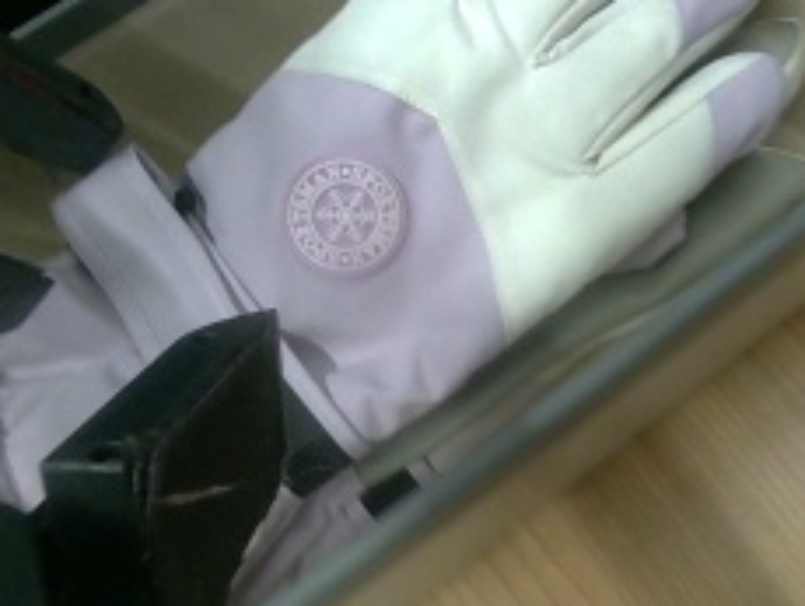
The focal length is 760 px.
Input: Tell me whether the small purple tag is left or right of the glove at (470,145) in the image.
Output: Left.
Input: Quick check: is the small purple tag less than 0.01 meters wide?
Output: No.
